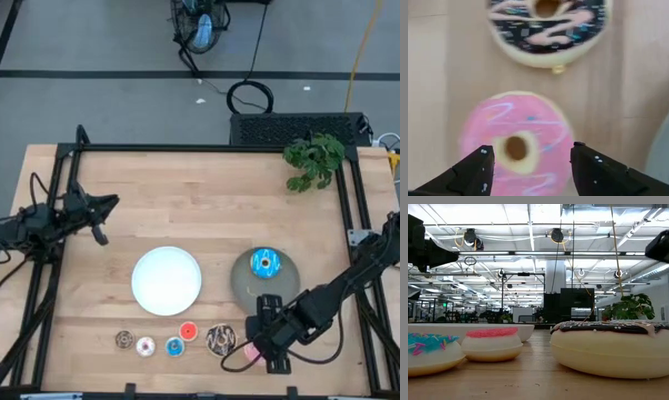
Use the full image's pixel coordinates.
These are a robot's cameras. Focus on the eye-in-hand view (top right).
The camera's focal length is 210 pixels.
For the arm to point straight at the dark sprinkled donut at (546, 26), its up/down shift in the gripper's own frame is 2.5 inches up.
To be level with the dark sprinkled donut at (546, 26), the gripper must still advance 1.7 inches.
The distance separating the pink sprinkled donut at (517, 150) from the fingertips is 1.2 inches.
